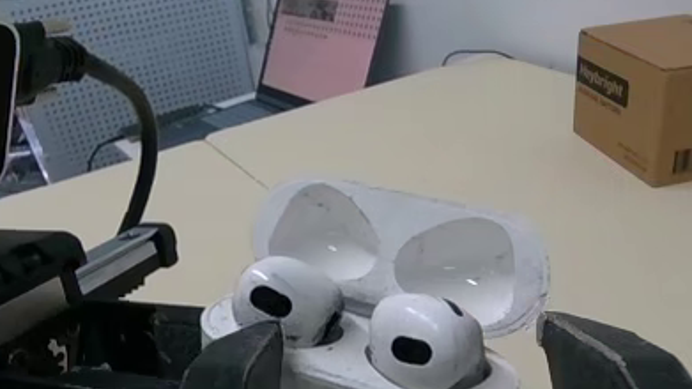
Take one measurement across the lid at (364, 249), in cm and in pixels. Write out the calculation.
True size ~ 5.5 cm
Edge pixels: (256, 227), (547, 287)
Size in pixels = sqrt((547 - 256)**2 + (287 - 227)**2) = 297 px
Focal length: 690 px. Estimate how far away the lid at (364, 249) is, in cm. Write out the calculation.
Depth = focal length * true size / size in pixels = 690 * 5.5 / 297 = 12.8 cm
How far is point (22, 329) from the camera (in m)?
0.148
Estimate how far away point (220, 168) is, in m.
0.720
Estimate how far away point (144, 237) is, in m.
0.195
